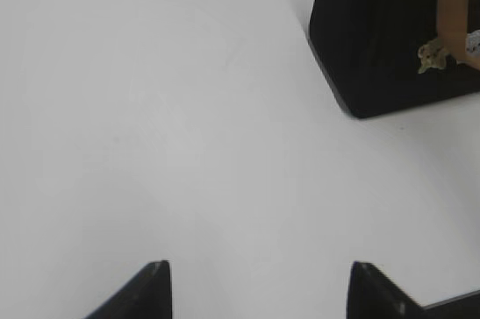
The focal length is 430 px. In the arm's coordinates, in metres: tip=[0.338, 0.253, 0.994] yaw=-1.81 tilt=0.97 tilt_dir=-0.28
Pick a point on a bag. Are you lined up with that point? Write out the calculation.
Bag: pixel (383, 53)
Going straight down, the gripper lands: below the image
Error right in the image ≈ 0.109 m
Error up in the image ≈ 0.253 m
Image right, in the arm's axes = (cos(yaw), sin(yaw)) = (cos(-1.81), sin(-1.81)) = (-0.237, -0.972)
Image up, in the arm's axes = (-sin(yaw), cos(yaw)) = (0.972, -0.237)
Move = error right × image right + error up × image up = 0.109 × (-0.237, -0.972) + 0.253 × (0.972, -0.237) = (0.220, -0.166) m
New position = tip + move = (0.338, 0.253) + (0.220, -0.166) = (0.558, 0.087) m
Distance to move = √(0.220² + (-0.166)²) = 0.276 m
Lined up (within 0.02 m)? 0.276 ≥ 0.02, so no
